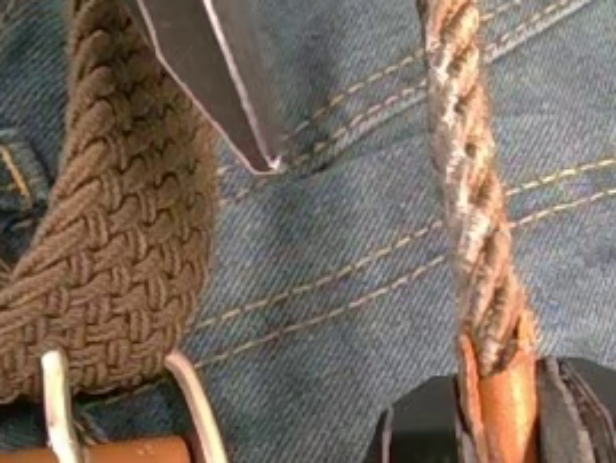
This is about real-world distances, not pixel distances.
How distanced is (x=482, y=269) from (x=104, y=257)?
0.061 m

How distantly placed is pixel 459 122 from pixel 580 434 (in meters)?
0.032

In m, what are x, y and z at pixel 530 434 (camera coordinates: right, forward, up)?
(0.019, 0.075, -0.018)

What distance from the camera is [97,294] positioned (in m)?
0.126

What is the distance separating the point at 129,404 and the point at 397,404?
70 mm

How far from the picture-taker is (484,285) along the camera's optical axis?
8.0 centimetres

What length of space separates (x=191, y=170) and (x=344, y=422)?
46mm

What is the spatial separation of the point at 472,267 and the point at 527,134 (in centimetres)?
9.6

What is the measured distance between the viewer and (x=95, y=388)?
0.438 feet

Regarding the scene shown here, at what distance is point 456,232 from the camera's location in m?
0.084

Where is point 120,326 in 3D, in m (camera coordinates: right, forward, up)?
(-0.026, 0.129, -0.013)

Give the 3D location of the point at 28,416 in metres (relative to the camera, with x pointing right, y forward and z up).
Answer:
(-0.040, 0.136, -0.027)

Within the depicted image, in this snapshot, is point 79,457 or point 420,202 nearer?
point 79,457

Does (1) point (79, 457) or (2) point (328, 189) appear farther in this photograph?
(2) point (328, 189)

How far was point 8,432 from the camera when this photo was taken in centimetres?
13.4

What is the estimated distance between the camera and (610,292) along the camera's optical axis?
0.157 meters

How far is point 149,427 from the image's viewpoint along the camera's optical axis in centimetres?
14.0

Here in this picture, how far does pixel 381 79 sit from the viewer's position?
17.9cm

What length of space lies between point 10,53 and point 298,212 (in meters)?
0.053

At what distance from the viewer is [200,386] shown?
13.9cm
